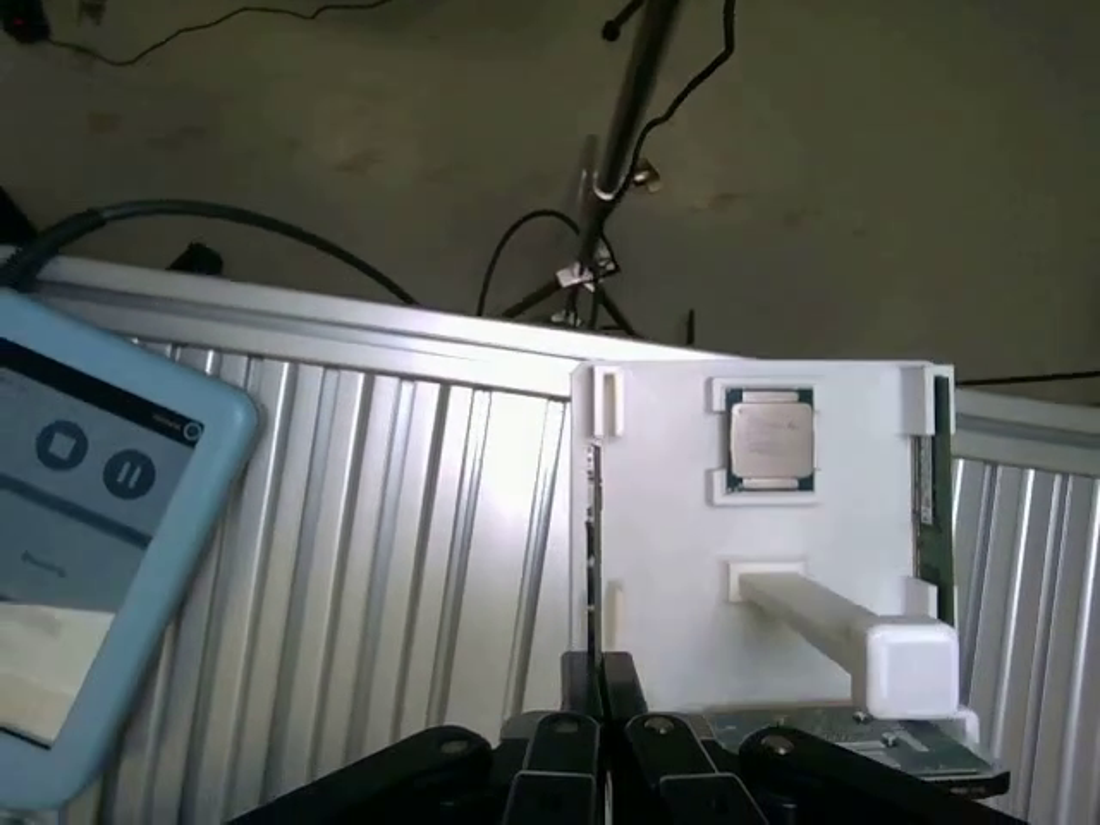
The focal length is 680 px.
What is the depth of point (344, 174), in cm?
123.7
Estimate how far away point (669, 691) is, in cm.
34.6
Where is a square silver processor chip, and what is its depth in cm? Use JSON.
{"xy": [769, 420], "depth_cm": 34.0}
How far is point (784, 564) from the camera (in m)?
0.348
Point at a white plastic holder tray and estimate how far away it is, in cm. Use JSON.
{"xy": [746, 597], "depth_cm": 34.3}
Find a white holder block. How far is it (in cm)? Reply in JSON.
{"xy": [899, 660], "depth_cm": 20.8}
